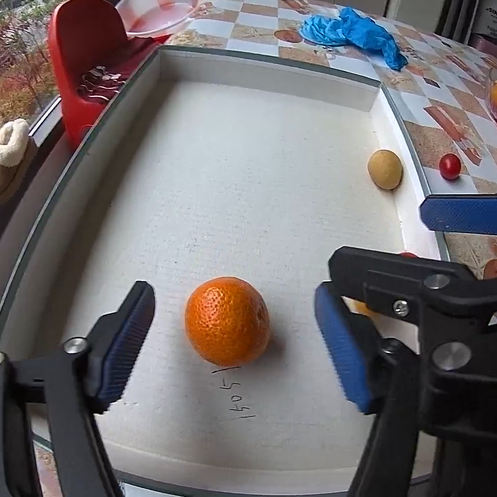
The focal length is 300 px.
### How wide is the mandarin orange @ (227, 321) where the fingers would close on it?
About 3.2 centimeters.

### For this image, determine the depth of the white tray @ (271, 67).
Estimated at 24.3 centimeters.

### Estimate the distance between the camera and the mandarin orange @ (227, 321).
It's 10.1 centimeters away.

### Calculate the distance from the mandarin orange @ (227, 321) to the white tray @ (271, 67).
They're about 21.9 centimeters apart.

